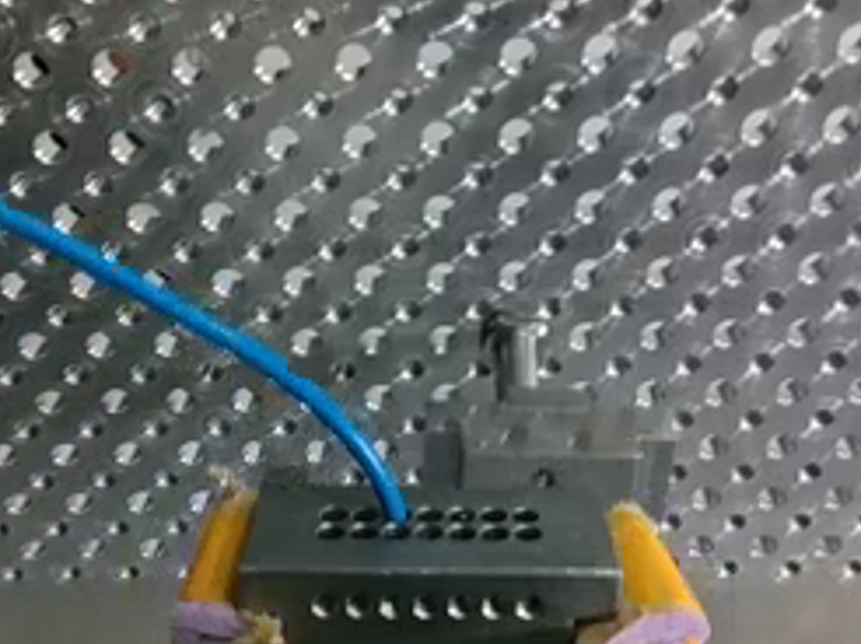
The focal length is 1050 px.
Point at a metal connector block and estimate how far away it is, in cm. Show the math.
Location: (498, 568)
Endpoints: (245, 552), (618, 583)
Apparent size = sqrt((618 - 245)^2 + (583 - 552)^2) = 374 px
Real size ≈ 4.0 cm
Distance from the camera = focal length * real size / apparent size = 1050 * 4.0 / 374 = 11.2 cm
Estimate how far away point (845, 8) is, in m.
0.248
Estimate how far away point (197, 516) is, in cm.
34.5
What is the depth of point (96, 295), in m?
0.299
